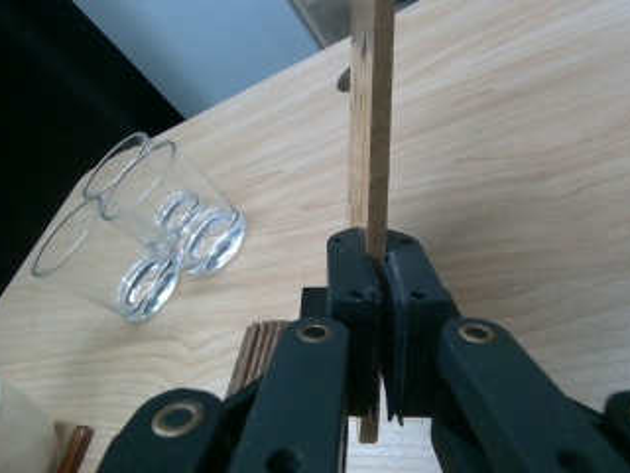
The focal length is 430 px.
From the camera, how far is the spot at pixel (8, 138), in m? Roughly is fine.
1.45 m.

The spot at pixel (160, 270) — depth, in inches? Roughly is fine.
14 in.

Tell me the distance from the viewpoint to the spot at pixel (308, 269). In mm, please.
279 mm.

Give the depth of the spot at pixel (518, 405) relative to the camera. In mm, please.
54 mm.

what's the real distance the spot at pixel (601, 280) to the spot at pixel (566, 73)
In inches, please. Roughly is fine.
6 in.

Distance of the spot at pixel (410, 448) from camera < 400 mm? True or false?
True.

